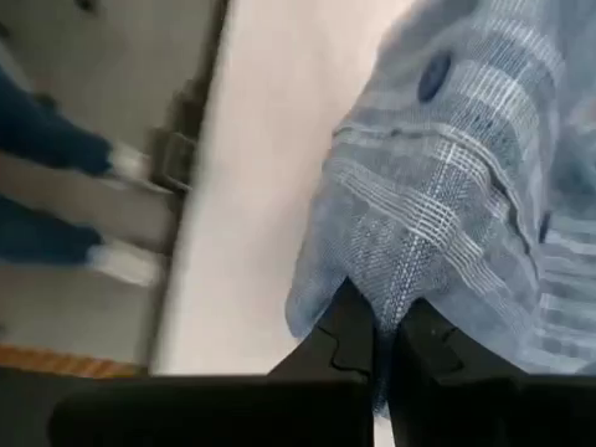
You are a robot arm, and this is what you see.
**Taking the spot at pixel column 462, row 237 as the closer one, how much farther is the spot at pixel column 211, row 140?**
32.1 cm.

**How much further away from here is the spot at pixel column 206, row 183 than the spot at pixel column 383, row 289?**
32.1 cm.

**The spot at pixel column 299, row 40 — depth?**
41.6 cm.

